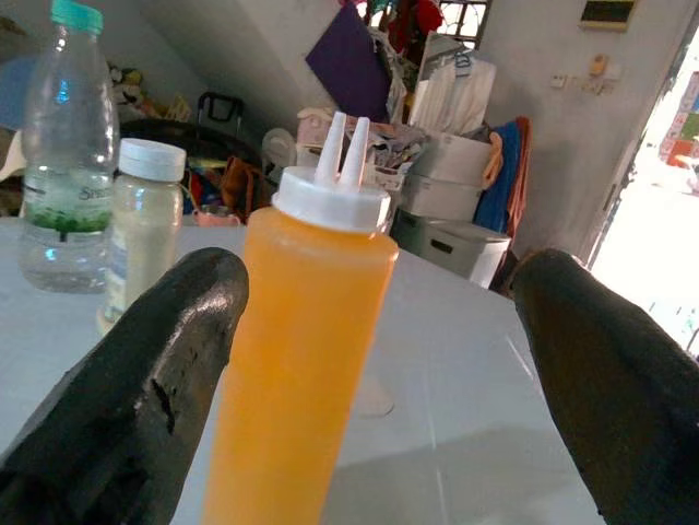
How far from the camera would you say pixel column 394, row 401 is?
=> Roughly 33.1 cm
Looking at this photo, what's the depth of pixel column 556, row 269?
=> Roughly 8.8 cm
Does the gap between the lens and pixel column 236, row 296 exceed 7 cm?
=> Yes
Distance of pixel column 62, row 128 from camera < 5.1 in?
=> No
